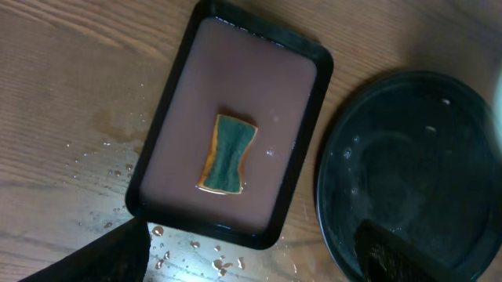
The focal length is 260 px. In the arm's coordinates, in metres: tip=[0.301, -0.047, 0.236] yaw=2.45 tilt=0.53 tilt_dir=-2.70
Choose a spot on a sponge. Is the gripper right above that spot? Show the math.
Sponge: pixel (234, 133)
Going straight down, the gripper lands at: (206, 171)
Gap right in the picture: about 0.033 m
Gap up in the picture: about 0.048 m
Picture right, in the arm's axes = (cos(yaw), sin(yaw)) = (cos(2.45), sin(2.45)) = (-0.770, 0.638)
Picture up, in the arm's axes = (-sin(yaw), cos(yaw)) = (-0.638, -0.770)
Move = gap right * picture right + gap up * picture up = 0.033 * (-0.770, 0.638) + 0.048 * (-0.638, -0.770) = (-0.056, -0.016) m
New position = tip + move = (0.301, -0.047) + (-0.056, -0.016) = (0.245, -0.063) m
Length of the move = sqrt((-0.056)^2 + (-0.016)^2) = 0.058 m
Lined up (within 0.02 m)? 0.058 >= 0.02, so no
